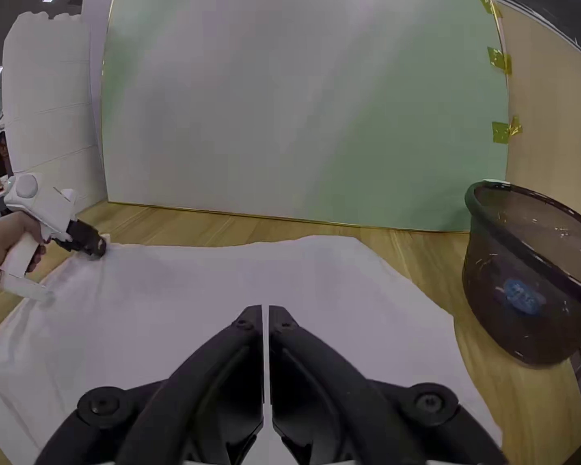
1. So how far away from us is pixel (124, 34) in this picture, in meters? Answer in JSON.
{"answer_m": 0.39}
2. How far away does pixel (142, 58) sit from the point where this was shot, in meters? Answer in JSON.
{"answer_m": 0.42}
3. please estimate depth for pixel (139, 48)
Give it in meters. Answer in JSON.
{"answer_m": 0.41}
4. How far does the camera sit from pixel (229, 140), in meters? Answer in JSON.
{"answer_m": 0.48}
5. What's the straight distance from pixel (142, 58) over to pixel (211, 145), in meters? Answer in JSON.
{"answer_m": 0.35}
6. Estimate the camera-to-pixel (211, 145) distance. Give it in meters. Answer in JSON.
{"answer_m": 0.49}
